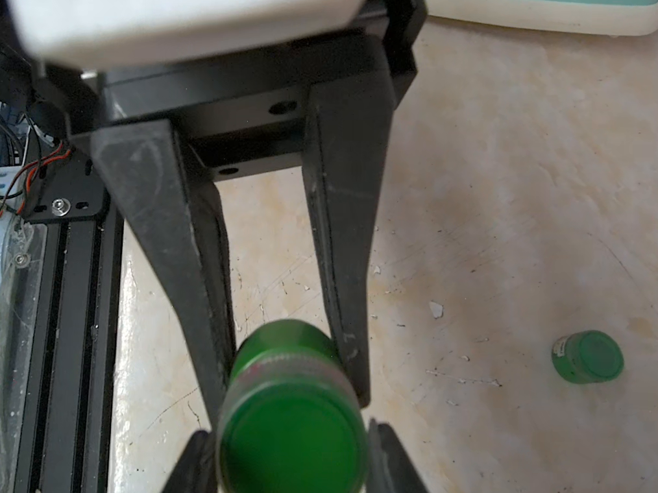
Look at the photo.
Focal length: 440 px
Q: How far must the arm move sideways so the gripper is aligned with the lid at (601,360)?
A: Right by 0.225 m
Q: how far till the fingertips are even with the lid at (601,360)
A: About 0.173 m
